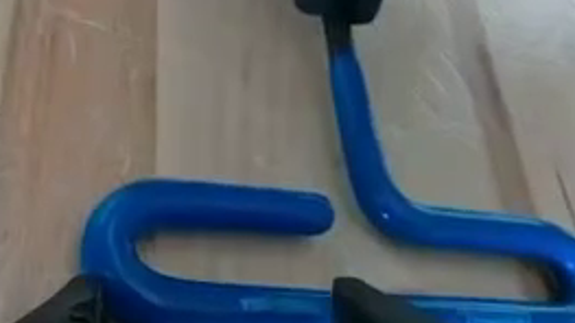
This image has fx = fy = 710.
camera to the point at <339, 62> distance pls
Measure in meters. Answer in JSON.
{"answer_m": 0.155}
Who's farther from the camera here, the point at <256, 151> or the point at <283, 319>? Answer in JSON.
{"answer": "point at <256, 151>"}
Which is closer to where the photo was taken from, the point at <294, 75> or the point at <154, 132>? Answer in JSON.
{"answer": "point at <154, 132>"}
which is nearer, the point at <175, 60> or the point at <425, 86>
Answer in JSON.
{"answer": "point at <175, 60>"}
What distance is there between the point at <175, 60> and the point at <294, 75>? Measure in meters. Answer in JSON.
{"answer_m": 0.026}
How far from the point at <154, 132> is the point at <256, 151>? Measure in meters. Answer in JSON.
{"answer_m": 0.020}
